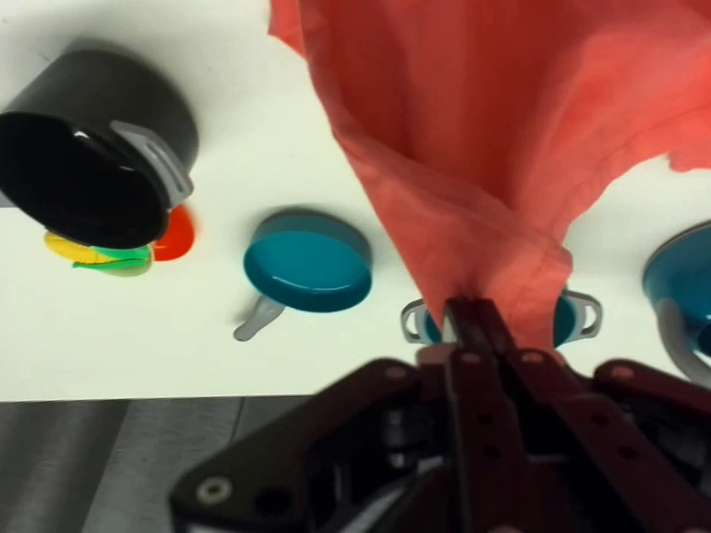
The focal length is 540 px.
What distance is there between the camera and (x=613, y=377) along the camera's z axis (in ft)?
0.383

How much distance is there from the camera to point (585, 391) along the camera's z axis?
10.9 centimetres

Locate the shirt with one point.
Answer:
(503, 141)

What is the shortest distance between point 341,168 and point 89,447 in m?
0.944

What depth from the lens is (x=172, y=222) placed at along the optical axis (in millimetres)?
468

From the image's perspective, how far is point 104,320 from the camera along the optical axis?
630mm

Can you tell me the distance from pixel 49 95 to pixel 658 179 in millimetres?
406

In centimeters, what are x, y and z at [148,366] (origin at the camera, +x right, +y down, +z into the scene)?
(-27.1, 13.2, 71.6)

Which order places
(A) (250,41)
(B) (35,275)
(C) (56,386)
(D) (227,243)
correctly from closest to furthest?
(A) (250,41) → (D) (227,243) → (B) (35,275) → (C) (56,386)

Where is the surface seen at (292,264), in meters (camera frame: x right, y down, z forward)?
(-0.059, -0.002, 0.511)

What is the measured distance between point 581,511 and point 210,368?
66.0 cm

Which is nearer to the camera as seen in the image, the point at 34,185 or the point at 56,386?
the point at 34,185

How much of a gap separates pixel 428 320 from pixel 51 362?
1.832 feet

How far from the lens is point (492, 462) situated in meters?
0.086

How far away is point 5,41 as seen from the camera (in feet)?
1.190

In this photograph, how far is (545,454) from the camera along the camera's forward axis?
0.337 ft

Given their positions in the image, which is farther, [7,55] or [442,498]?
[7,55]

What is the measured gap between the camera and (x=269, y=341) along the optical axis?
63.5 cm
